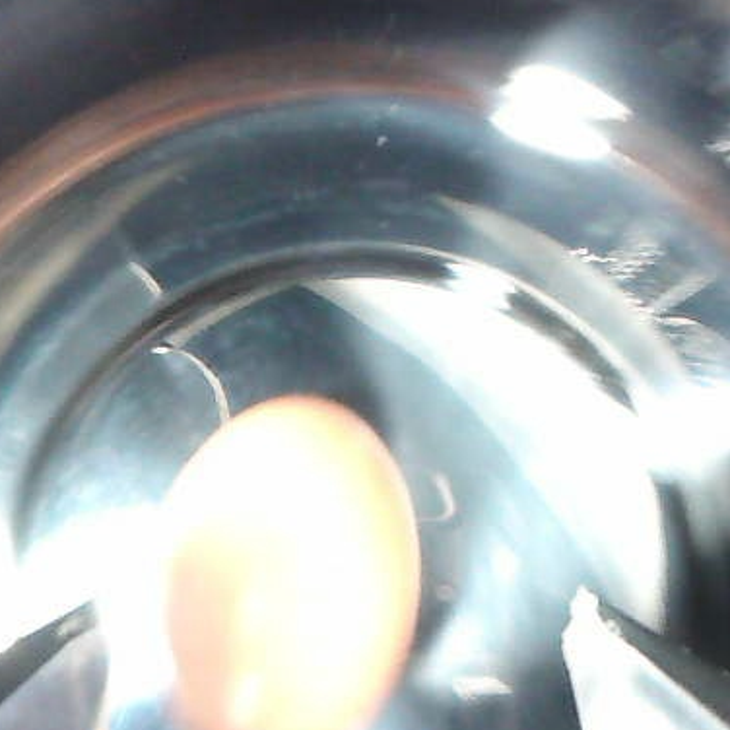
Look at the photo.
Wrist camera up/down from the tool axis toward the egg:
up
